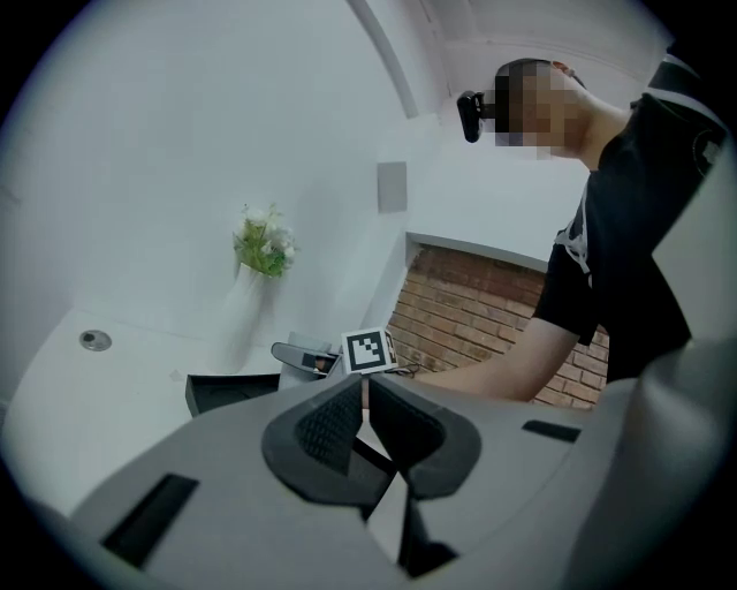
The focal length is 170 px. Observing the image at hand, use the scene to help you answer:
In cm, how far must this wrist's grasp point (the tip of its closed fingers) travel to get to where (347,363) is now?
14.1

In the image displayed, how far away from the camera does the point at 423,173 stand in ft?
2.397

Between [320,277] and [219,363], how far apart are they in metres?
0.425

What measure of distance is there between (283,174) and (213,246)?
26.5 centimetres

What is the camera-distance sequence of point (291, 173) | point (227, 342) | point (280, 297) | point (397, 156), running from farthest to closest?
point (397, 156)
point (280, 297)
point (291, 173)
point (227, 342)

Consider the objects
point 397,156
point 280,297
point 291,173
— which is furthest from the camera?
point 397,156

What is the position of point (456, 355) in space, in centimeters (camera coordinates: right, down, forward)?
(36.3, 25.4, 65.7)

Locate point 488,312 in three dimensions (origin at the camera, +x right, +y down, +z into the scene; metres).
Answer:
(0.500, 0.078, 0.642)

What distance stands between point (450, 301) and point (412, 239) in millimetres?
341

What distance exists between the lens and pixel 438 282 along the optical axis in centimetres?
77.9

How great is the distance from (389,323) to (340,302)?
264mm

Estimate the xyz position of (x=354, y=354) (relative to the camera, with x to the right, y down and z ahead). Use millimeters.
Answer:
(-22, 87, 243)

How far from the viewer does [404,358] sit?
2.457ft

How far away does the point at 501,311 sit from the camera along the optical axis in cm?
61.8

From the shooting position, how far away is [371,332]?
0.255m

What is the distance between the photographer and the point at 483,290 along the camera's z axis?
0.676 metres

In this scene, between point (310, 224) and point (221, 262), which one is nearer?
point (221, 262)

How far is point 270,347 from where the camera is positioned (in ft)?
1.745

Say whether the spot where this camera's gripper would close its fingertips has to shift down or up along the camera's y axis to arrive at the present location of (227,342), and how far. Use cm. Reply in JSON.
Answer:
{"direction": "down", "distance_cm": 5.9}

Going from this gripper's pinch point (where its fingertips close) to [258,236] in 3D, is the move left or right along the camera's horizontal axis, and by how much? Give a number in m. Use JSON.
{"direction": "left", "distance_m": 0.244}

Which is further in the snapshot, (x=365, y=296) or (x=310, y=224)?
(x=365, y=296)

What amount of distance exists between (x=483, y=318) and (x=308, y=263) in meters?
0.719

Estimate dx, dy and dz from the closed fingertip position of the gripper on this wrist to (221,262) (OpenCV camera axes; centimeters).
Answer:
(-36.6, -13.2, 23.5)

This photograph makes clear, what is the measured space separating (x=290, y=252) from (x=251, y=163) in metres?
0.259

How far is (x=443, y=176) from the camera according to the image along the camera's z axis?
74.4 cm

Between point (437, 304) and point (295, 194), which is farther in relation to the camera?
point (437, 304)

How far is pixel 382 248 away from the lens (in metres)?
0.726
